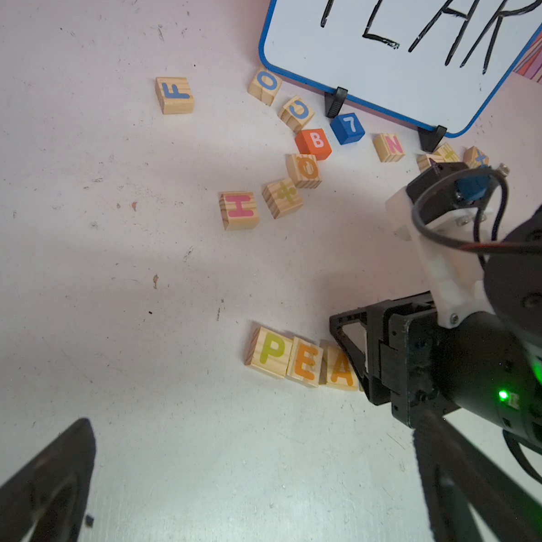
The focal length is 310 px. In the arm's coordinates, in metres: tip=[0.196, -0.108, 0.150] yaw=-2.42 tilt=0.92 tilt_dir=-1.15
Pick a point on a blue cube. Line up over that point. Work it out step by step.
Blue cube: pixel (346, 126)
Where the gripper would land: (171, 415)
Gap right in the image ≈ 0.173 m
Gap up in the image ≈ 0.281 m
Image right, in the arm's axes = (cos(yaw), sin(yaw)) = (cos(-2.42), sin(-2.42)) = (-0.751, -0.661)
Image up, in the arm's axes = (-sin(yaw), cos(yaw)) = (0.661, -0.751)
Move = gap right · image right + gap up · image up = 0.173 · (-0.751, -0.661) + 0.281 · (0.661, -0.751) = (0.056, -0.325) m
Goal = tip + move = (0.196, -0.108) + (0.056, -0.325) = (0.252, -0.433) m
Distance to move = √(0.056² + (-0.325)²) = 0.330 m
Lined up to begin with (within 0.02 m)? 0.330 ≥ 0.02, so no
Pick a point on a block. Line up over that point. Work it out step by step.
Block: pixel (172, 86)
Where the gripper would land: (171, 415)
Gap right in the image ≈ -0.024 m
Gap up in the image ≈ 0.265 m
Image right, in the arm's axes = (cos(yaw), sin(yaw)) = (cos(-2.42), sin(-2.42)) = (-0.751, -0.661)
Image up, in the arm's axes = (-sin(yaw), cos(yaw)) = (0.661, -0.751)
Move = gap right · image right + gap up · image up = -0.024 · (-0.751, -0.661) + 0.265 · (0.661, -0.751) = (0.193, -0.183) m
Goal = tip + move = (0.196, -0.108) + (0.193, -0.183) = (0.389, -0.291) m
Distance to move = √(0.193² + (-0.183)²) = 0.266 m
Lined up to begin with (within 0.02 m)? 0.266 ≥ 0.02, so no
